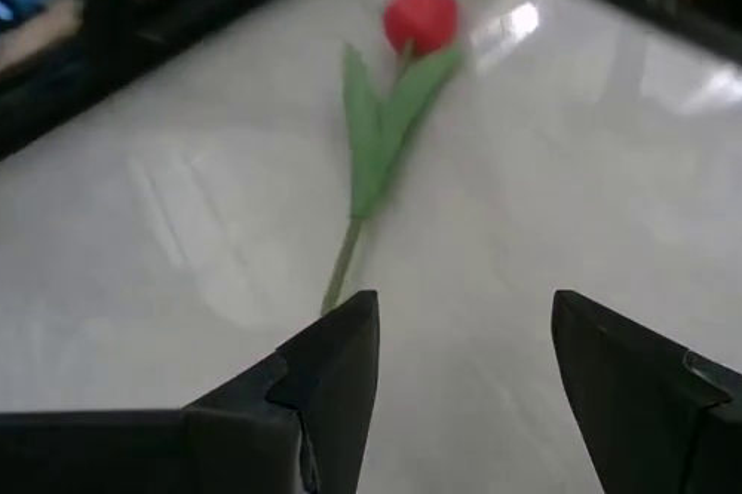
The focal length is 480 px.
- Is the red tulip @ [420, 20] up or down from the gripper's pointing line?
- Up.
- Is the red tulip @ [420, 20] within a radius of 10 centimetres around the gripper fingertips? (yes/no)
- No.
